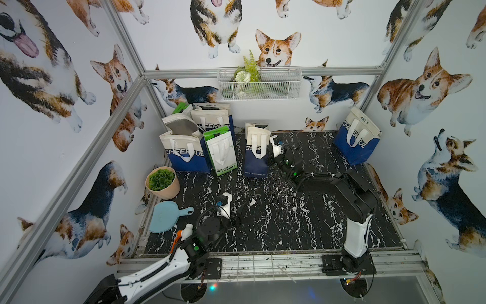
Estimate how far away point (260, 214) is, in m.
0.899
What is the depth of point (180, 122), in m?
0.929
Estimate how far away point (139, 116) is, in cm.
91.5
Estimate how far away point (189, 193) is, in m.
0.975
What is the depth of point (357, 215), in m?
0.508
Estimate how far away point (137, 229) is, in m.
0.900
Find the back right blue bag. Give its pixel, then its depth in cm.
(358, 137), 97.9 cm
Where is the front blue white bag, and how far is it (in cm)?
(208, 117), 99.1 cm
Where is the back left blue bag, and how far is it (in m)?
(186, 146), 0.882 m
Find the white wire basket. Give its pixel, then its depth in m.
(276, 83), 0.860 m
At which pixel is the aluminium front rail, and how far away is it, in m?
(237, 266), 0.762 m
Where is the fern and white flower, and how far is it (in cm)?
(250, 73), 83.5 cm
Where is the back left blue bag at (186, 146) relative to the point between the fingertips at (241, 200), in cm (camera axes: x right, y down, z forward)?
-26.4, -22.7, 8.8
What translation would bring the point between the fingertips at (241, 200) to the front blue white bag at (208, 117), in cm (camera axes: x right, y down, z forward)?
-18.7, -38.2, 19.7
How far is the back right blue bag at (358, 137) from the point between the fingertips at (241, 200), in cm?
68.0
